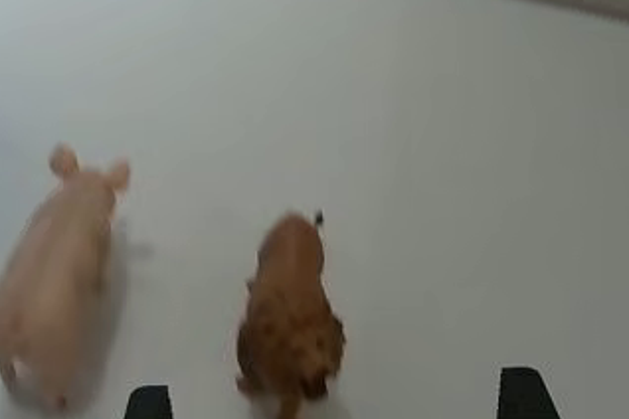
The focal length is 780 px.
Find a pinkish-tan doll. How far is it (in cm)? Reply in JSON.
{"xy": [50, 293], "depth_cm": 24.3}
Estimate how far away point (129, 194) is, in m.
0.341
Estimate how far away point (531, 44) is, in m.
0.479
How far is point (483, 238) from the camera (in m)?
0.354
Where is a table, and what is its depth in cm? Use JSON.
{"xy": [574, 184], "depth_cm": 38.9}
